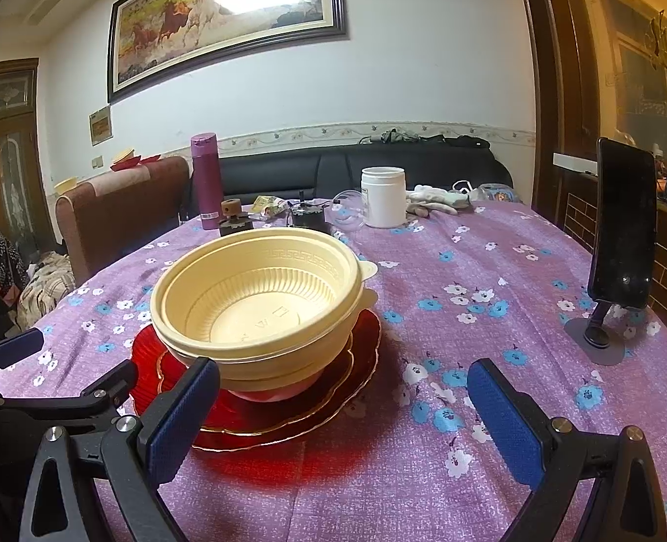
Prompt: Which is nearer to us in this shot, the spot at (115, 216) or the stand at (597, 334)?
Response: the stand at (597, 334)

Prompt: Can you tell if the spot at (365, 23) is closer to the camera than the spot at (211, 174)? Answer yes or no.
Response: no

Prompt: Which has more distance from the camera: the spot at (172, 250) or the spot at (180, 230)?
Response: the spot at (180, 230)

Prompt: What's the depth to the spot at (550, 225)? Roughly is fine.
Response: about 0.48 m

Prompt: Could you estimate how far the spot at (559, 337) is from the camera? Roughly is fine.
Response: about 0.21 m

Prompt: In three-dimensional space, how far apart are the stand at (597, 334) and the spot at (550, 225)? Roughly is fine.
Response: about 0.33 m

